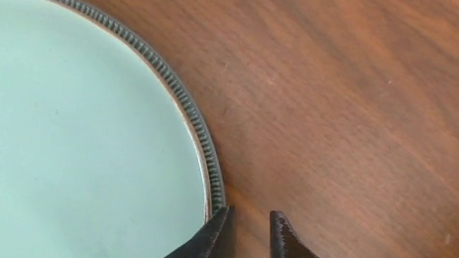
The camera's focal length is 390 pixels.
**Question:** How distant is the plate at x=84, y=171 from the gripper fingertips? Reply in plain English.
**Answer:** 85 mm.

